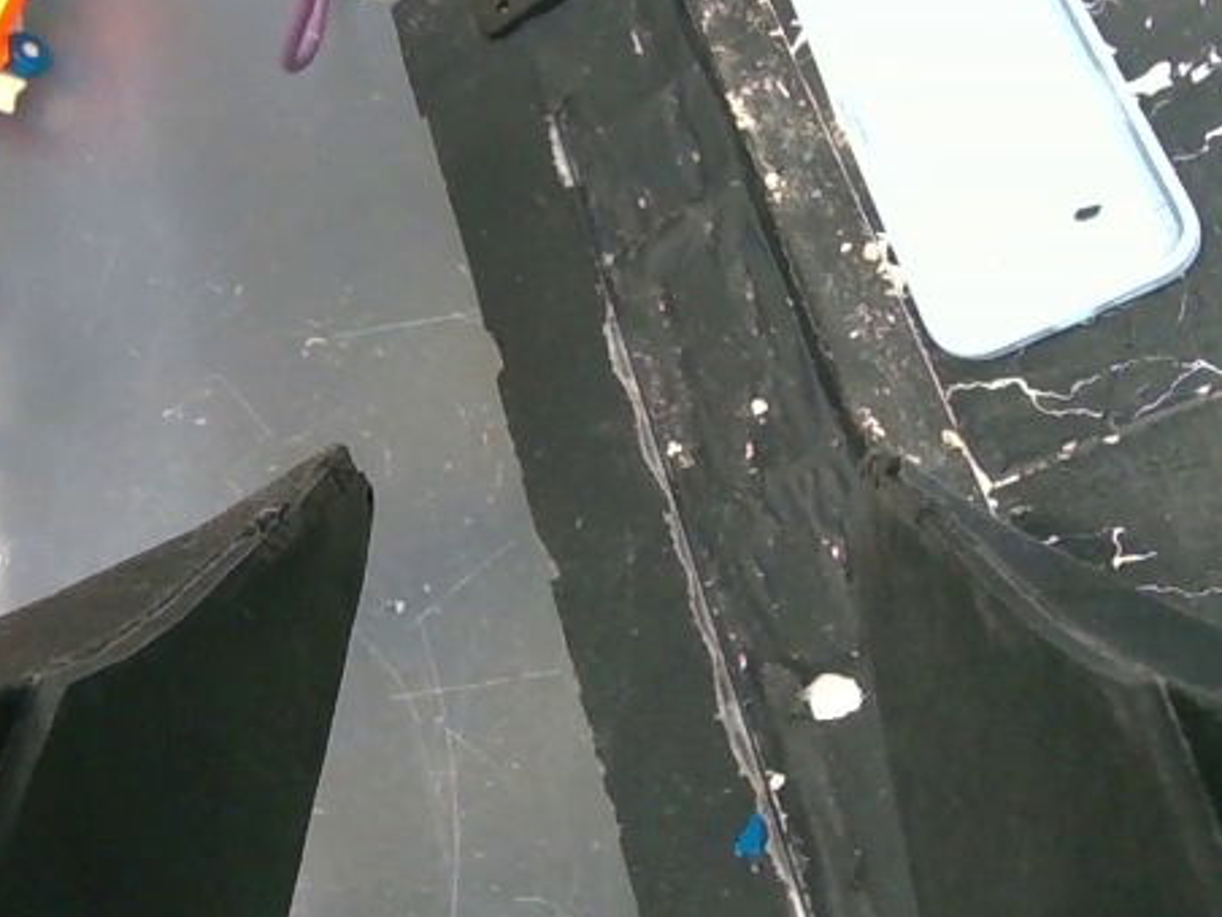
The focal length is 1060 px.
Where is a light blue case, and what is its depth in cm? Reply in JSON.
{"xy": [1034, 209], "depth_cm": 30.1}
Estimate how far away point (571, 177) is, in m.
0.402
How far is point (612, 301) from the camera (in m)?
0.382
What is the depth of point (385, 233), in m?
0.454
